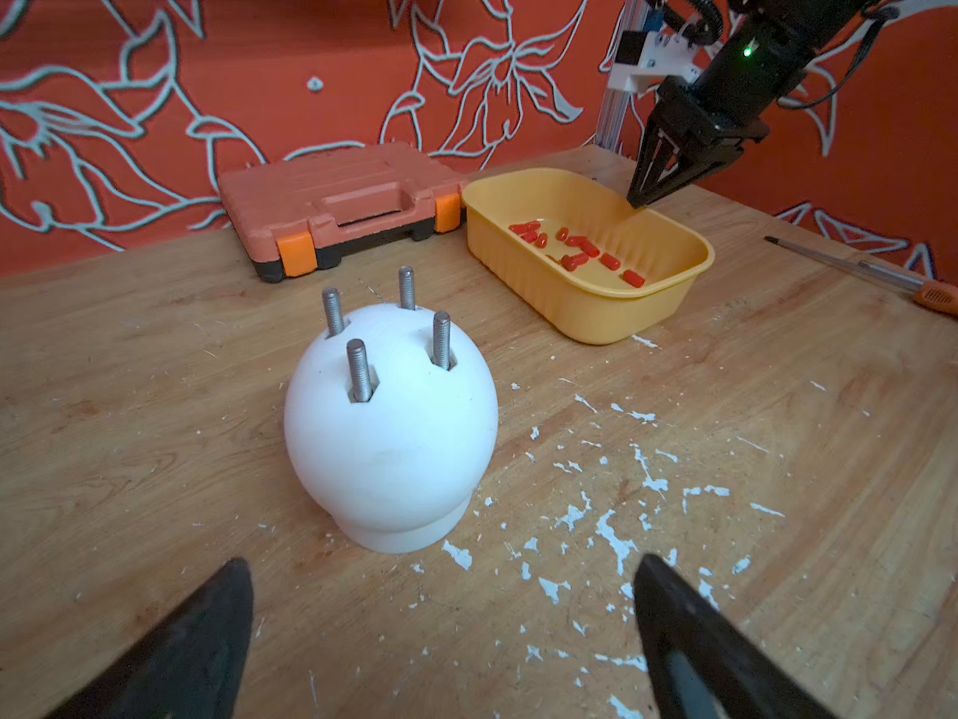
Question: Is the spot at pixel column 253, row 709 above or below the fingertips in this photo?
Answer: below

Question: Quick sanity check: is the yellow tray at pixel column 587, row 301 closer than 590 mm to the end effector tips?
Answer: yep

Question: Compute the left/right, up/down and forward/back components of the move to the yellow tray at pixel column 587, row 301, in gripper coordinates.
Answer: right: 122 mm, down: 30 mm and forward: 253 mm

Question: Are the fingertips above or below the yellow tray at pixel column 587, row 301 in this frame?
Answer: below

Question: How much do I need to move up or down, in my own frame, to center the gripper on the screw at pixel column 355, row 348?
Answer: up: 14 mm

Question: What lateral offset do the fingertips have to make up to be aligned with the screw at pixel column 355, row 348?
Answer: left: 34 mm

